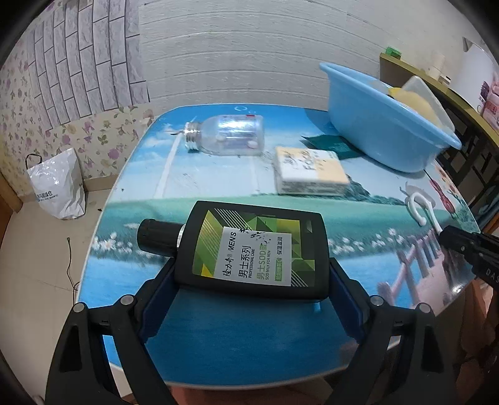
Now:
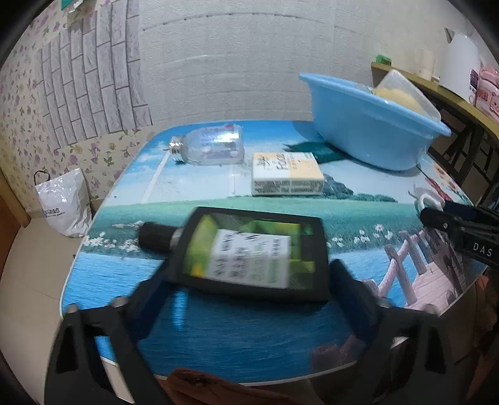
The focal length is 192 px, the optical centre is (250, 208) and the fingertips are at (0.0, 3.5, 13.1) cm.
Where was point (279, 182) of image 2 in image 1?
[306, 183]
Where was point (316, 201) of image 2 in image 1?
[337, 202]
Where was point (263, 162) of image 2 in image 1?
[290, 160]
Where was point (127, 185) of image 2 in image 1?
[135, 176]
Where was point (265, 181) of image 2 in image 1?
[294, 181]
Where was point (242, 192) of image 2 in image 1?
[266, 189]
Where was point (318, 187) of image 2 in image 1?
[341, 189]
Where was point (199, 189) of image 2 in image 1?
[220, 184]
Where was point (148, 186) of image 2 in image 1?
[161, 178]
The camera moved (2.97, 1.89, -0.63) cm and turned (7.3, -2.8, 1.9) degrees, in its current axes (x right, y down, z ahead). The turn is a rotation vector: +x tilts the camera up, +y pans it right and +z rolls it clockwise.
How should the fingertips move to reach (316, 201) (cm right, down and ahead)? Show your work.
Same point in image 1: (337, 202)
Lens distortion: too large to triangulate
Depth by eye ~ 16.6 cm
Right of the camera ~ 5.9 cm
Down from the camera ~ -0.6 cm
From the fingertips = (right, down, depth) - fingertips = (5.9, -0.6, 16.6) - (0.0, 3.5, 13.1) = (5.9, -4.1, 3.5) cm
Between the fingers? no
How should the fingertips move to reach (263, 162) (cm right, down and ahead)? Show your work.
Same point in image 1: (290, 160)
Lens distortion: small
Without the rotation = (290, 160) rotated by (-7.3, 2.8, -1.9) degrees = (298, 184)
Disparity in x = 298 - 263 = 35 px
Pixels from centre = 298 - 250 = 48 px
Depth = (focal length * move right - pixels from centre * move ahead) / disparity = (192 * 2.97 - 48 * (-0.63)) / 35 = (570.24 - (-30.24)) / 35 = 600.48 / 35 = 17.2 cm
Right of the camera = (x - centre x) * depth / focal length = (263 - 250) * 17.2 / 192 = 1.2 cm
Down from the camera = (y - centre y) * depth / focal length = (162 - 208) * 17.2 / 192 = -4.1 cm
From the fingertips = (right, down, depth) - fingertips = (1.2, -4.1, 17.2) - (0.0, 3.5, 13.1) = (1.2, -7.6, 4.1) cm
Between the fingers? no
